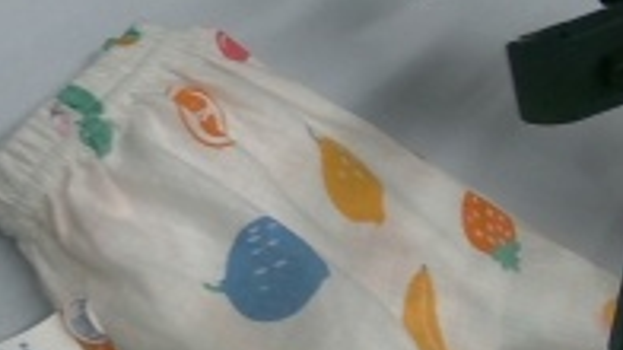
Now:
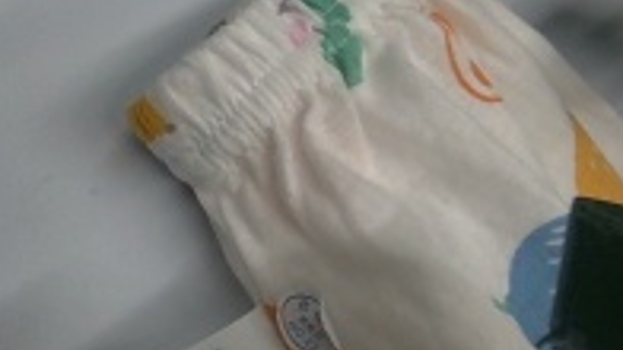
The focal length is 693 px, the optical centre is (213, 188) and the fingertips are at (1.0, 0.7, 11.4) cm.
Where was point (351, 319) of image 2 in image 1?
[106, 310]
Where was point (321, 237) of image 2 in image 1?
[85, 260]
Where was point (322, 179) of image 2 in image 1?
[78, 223]
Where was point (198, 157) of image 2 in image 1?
[10, 220]
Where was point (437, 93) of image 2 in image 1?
[161, 152]
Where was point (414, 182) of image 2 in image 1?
[159, 214]
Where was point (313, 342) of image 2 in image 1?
[88, 329]
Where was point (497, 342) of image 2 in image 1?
[202, 310]
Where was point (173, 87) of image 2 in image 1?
out of view
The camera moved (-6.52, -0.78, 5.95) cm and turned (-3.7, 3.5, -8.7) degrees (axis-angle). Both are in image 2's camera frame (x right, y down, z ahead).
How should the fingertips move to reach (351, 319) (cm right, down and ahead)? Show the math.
Same point in image 1: (106, 310)
Lens distortion: small
With the camera's turn undone = (106, 310) rotated by (3.7, -3.5, 8.7) degrees = (49, 245)
Parallax in x = 49 - 351 = -302 px
Pixels from centre = 49 - 213 = -164 px
Depth = (focal length * move right - pixels from centre * move ahead) / parallax = (693 * (-6.52) - (-164) * 5.95) / (-302) = (-4518.36 - (-975.8)) / (-302) = -3542.56 / (-302) = 11.7 cm
Right of the camera = (x - centre x) * depth / focal length = (351 - 213) * 11.7 / 693 = 2.3 cm
Down from the camera = (y - centre y) * depth / focal length = (319 - 188) * 11.7 / 693 = 2.2 cm
Offset = (right, down, depth) - fingertips = (2.3, 2.2, 11.7) - (1.0, 0.7, 11.4) = (1.3, 1.5, 0.3) cm
Is that point where the fingertips would close? maybe
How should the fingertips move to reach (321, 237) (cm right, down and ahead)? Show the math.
Same point in image 1: (85, 260)
Lens distortion: small
With the camera's turn undone = (85, 260) rotated by (3.7, -3.5, 8.7) degrees = (35, 192)
Parallax in x = 35 - 321 = -286 px
Pixels from centre = 35 - 213 = -178 px
Depth = (focal length * move right - pixels from centre * move ahead) / parallax = (693 * (-6.52) - (-178) * 5.95) / (-286) = (-4518.36 - (-1059.1)) / (-286) = -3459.26 / (-286) = 12.1 cm
Right of the camera = (x - centre x) * depth / focal length = (321 - 213) * 12.1 / 693 = 1.9 cm
Down from the camera = (y - centre y) * depth / focal length = (237 - 188) * 12.1 / 693 = 0.9 cm
Offset = (right, down, depth) - fingertips = (1.9, 0.9, 12.1) - (1.0, 0.7, 11.4) = (0.9, 0.2, 0.7) cm
Is that point where the fingertips would close? maybe
